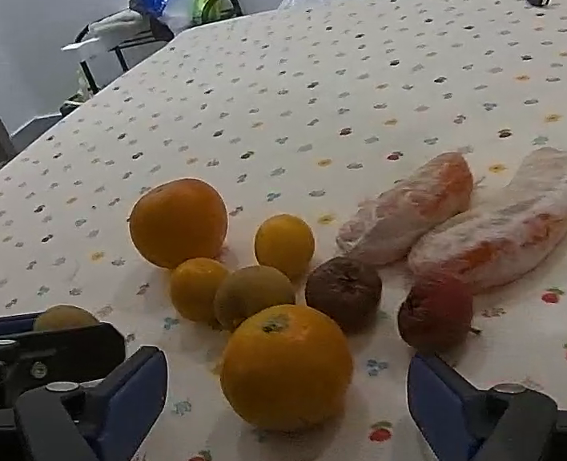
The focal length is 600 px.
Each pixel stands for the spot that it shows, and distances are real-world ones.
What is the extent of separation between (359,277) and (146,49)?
2.124m

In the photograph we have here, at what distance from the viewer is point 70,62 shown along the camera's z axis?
96.18 inches

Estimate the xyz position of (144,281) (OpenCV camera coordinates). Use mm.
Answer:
(-63, 23, 267)

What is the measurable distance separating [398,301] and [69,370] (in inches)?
4.54

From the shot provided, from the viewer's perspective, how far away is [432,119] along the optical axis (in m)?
0.310

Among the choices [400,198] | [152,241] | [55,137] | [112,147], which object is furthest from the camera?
[55,137]

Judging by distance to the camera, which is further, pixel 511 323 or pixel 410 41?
pixel 410 41

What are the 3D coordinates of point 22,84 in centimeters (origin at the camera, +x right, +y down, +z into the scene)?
(-126.3, -70.0, 264.1)

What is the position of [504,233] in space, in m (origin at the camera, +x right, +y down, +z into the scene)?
(0.075, 0.001, 0.194)

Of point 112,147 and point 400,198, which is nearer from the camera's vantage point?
point 400,198

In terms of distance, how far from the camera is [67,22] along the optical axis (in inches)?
90.49

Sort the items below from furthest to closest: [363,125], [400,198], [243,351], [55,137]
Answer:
[55,137] → [363,125] → [400,198] → [243,351]

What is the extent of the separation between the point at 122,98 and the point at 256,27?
15.4cm

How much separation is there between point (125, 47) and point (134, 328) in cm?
215.4

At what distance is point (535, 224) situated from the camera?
193mm

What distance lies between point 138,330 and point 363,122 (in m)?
0.174

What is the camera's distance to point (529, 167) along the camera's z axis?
0.765ft

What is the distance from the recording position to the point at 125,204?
33.5 centimetres

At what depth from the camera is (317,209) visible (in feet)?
0.901

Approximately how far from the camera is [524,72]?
0.322m

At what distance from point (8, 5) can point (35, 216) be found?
8.175ft

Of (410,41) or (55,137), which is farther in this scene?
(55,137)

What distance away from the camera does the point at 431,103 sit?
32.6 centimetres
